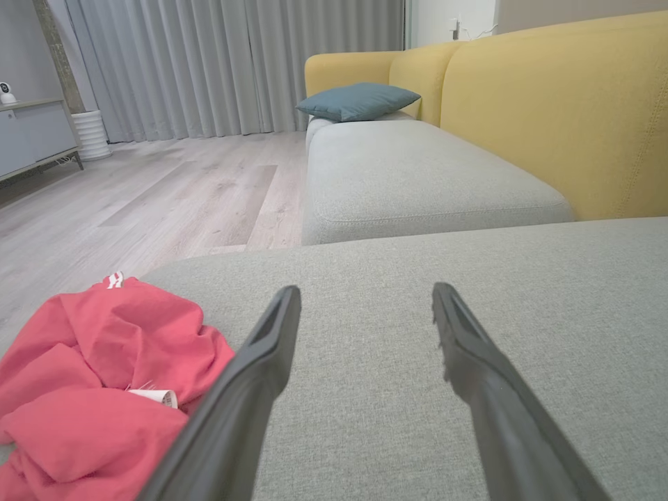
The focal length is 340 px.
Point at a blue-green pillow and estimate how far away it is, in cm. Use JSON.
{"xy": [362, 101], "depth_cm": 162.1}
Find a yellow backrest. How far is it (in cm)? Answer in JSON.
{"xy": [625, 103], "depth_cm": 60.0}
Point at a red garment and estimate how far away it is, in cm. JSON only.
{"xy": [109, 339], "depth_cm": 24.7}
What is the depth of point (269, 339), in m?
0.082
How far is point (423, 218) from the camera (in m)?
0.652
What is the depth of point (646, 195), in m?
0.629
